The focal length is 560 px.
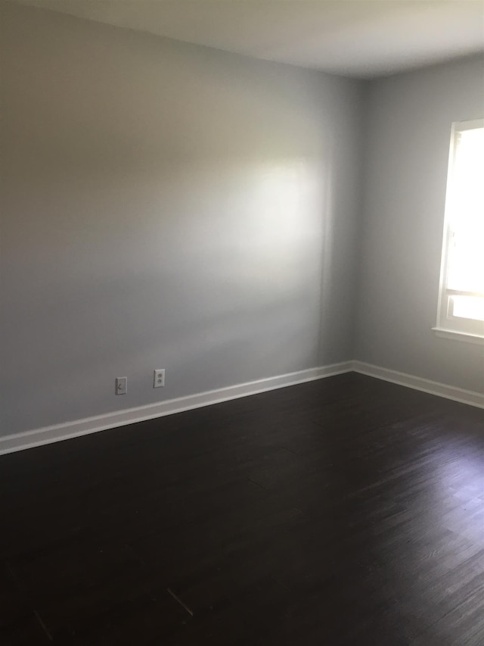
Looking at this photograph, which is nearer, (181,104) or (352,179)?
(181,104)

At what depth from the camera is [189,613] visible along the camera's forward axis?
79.7 inches

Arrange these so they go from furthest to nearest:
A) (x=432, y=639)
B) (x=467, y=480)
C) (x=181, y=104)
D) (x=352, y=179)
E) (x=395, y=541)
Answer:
(x=352, y=179) → (x=181, y=104) → (x=467, y=480) → (x=395, y=541) → (x=432, y=639)

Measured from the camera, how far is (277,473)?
3105 mm

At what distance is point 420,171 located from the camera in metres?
4.53

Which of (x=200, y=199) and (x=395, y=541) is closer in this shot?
(x=395, y=541)

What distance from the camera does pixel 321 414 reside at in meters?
4.04

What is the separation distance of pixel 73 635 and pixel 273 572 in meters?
0.78

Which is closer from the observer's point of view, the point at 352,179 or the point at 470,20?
the point at 470,20

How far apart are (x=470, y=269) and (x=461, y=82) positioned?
4.52 feet

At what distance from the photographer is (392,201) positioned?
4773 millimetres

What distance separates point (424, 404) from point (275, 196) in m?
1.95

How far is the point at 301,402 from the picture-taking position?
428 cm

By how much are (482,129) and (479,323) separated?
142 centimetres

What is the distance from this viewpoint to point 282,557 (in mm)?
2361

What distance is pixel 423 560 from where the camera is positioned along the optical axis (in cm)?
237

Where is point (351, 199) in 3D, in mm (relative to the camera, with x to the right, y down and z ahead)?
(953, -1075, 4926)

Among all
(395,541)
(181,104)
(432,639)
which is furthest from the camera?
(181,104)

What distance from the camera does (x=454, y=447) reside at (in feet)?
11.6

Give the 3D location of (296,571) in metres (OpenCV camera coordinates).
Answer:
(0.22, 1.00, 2.27)

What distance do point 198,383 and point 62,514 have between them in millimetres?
1628

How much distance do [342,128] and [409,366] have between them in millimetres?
2077

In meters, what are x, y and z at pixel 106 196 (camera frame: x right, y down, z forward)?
(-0.83, -0.77, 3.44)
